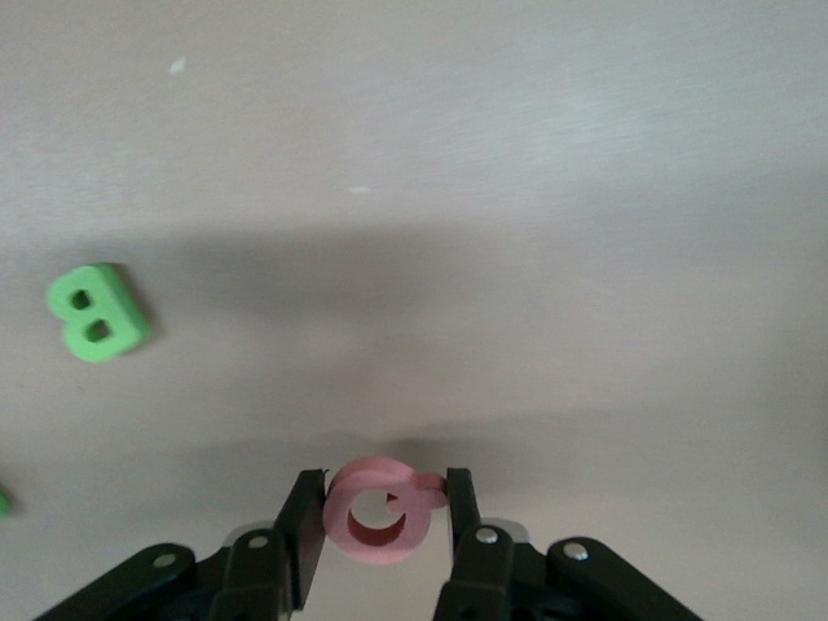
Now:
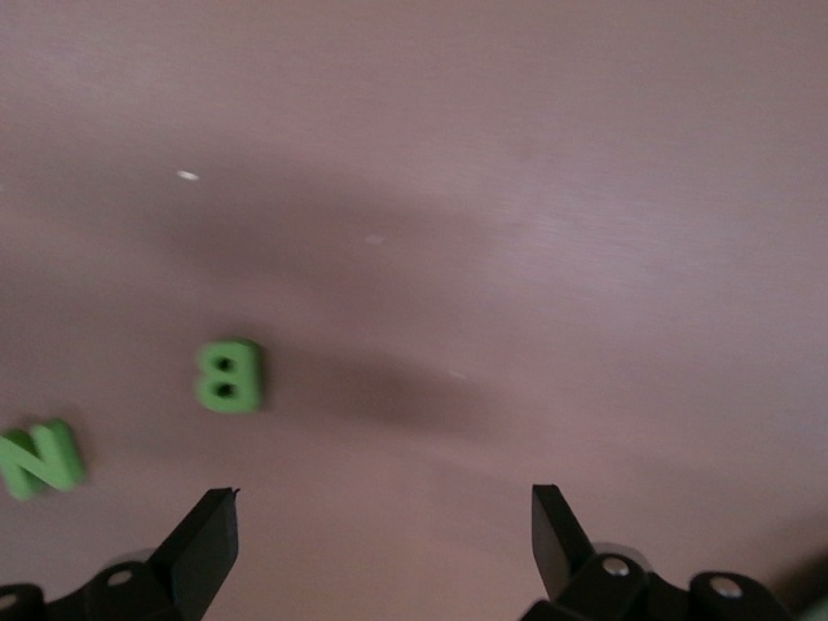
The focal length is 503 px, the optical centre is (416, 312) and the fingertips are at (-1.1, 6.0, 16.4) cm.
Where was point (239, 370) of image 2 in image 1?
[102, 299]
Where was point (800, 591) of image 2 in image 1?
out of view
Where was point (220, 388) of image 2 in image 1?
[90, 331]
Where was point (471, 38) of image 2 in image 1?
out of view
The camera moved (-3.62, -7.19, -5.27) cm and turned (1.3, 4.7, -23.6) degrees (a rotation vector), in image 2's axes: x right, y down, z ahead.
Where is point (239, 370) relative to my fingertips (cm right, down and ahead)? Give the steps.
In image 1: (102, 299)
Lens distortion: small
Corrected for the turn = (102, 299) rotated by (-1.3, -4.7, 23.6) degrees = (75, 170)
Shift in y = 170 - 370 = -200 px
Pixels from centre = 170 - 312 = -142 px
Depth = (focal length × move down - pixels from centre × move ahead) / shift = (503 × (-7.19) - (-142) × (-5.27)) / (-200) = (-3616.57 - 748.34) / (-200) = -4364.91 / (-200) = 21.8 cm
Right of the camera = (x - centre x) × depth / focal length = (239 - 416) × 21.8 / 503 = -7.7 cm
Down from the camera = (y - centre y) × depth / focal length = (370 - 312) × 21.8 / 503 = 2.5 cm
Offset = (right, down, depth) - fingertips = (-7.7, 2.5, 21.8) - (-1.1, 6.0, 16.4) = (-6.6, -3.5, 5.4) cm
Is that point where the fingertips would close? no
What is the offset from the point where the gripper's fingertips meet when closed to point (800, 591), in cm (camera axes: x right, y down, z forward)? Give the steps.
In image 1: out of view, so can't triangulate
Depth by eye ≈ 24.0 cm
Right of the camera ≈ 18.5 cm
Down from the camera ≈ 13.5 cm
Offset = (right, down, depth) - fingertips = (18.5, 13.5, 24.0) - (-1.1, 6.0, 16.4) = (19.6, 7.5, 7.6) cm
Is that point where the fingertips would close? no
